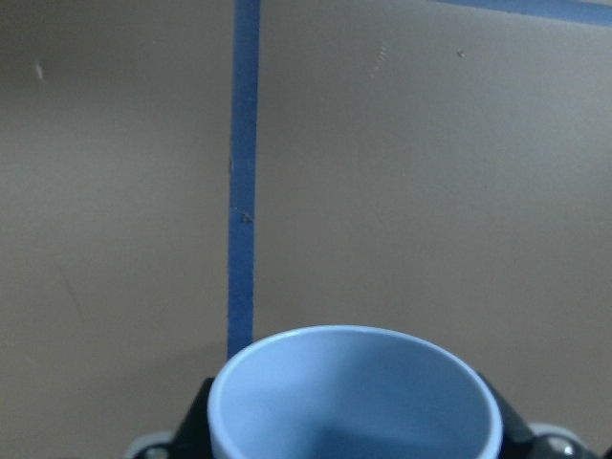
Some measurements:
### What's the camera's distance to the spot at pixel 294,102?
7.1 in.

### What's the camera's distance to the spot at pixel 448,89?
7.6 in.

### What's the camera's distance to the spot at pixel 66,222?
6.5 in.

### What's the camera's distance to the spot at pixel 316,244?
7.2 in.

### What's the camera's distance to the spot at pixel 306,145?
7.2 in.

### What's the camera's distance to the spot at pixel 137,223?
6.7 in.

